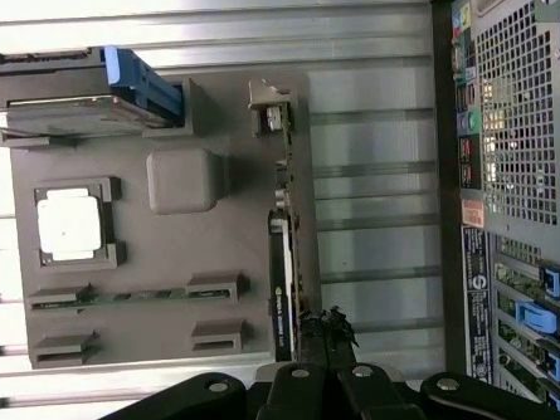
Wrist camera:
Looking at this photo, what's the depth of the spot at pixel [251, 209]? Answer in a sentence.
The camera sees the spot at pixel [251, 209] at a depth of 367 millimetres.
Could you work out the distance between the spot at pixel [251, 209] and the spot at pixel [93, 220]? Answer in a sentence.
In the real scene, the spot at pixel [251, 209] and the spot at pixel [93, 220] are separated by 110 millimetres, point to point.
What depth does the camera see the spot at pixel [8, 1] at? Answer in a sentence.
The range from the camera to the spot at pixel [8, 1] is 363 millimetres.
